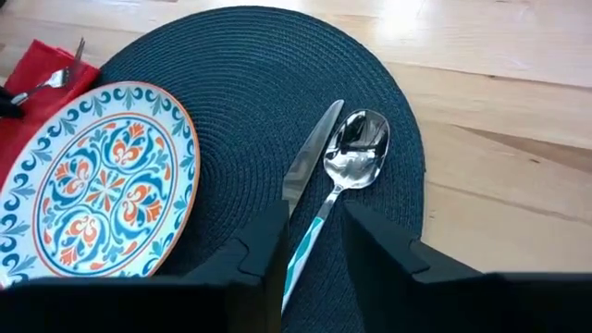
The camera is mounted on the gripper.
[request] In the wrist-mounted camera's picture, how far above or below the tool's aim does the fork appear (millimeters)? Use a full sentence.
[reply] To bring the jaws onto the fork vertically in the wrist view, the gripper should travel 33mm up.
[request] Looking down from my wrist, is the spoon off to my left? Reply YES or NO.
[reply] NO
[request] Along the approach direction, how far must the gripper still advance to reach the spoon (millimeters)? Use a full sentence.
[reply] Ignoring sideways offset, the spoon is ahead of the fingertips along the gripper's pointing direction by 98mm.
